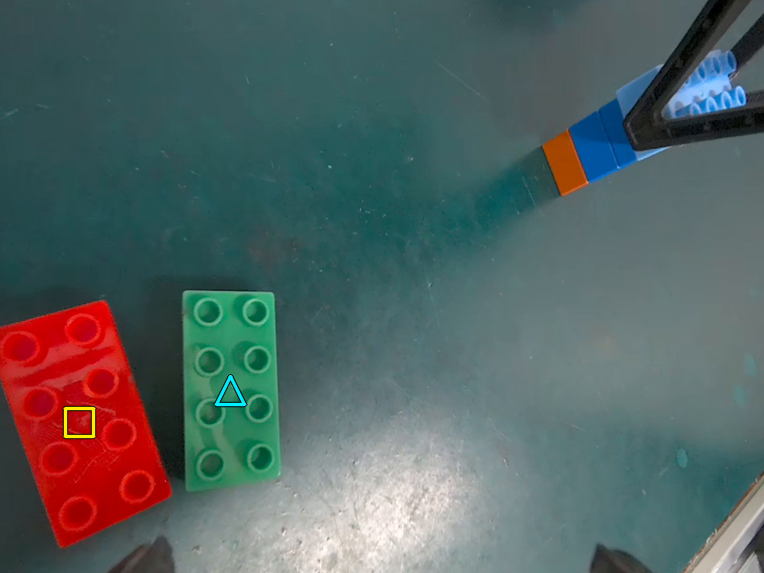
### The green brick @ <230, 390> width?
Around 0.031 m.

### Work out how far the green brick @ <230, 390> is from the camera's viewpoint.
Around 0.151 m.

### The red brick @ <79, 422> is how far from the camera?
Around 0.132 m.

